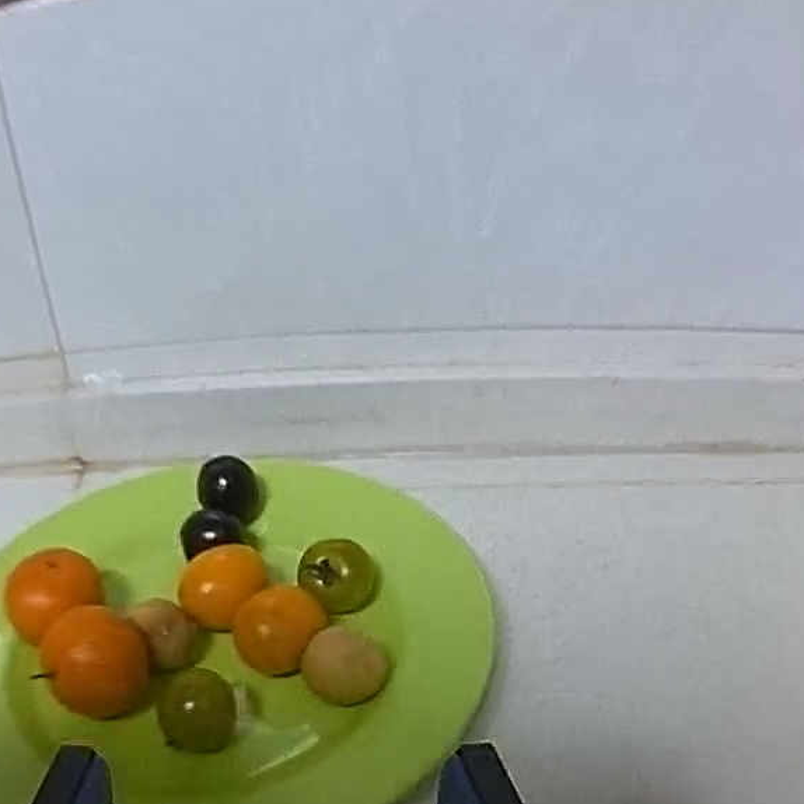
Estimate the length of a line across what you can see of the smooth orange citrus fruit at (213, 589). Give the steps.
Actual size ≈ 3.4 cm
Edges: (190, 617), (250, 548)
Apparent size = √((250 - 190)² + (617 - 548)²) = 91 px
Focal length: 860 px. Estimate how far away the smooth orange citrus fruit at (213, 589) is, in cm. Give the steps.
Depth = focal length · actual size / apparent size = 860 · 3.4 / 91 = 32.1 cm
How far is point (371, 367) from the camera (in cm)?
41.6
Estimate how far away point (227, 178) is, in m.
0.37
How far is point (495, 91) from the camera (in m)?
0.33
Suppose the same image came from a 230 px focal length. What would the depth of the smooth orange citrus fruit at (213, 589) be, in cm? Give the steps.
Depth = focal length · actual size / apparent size = 230 · 3.4 / 91 = 8.6 cm
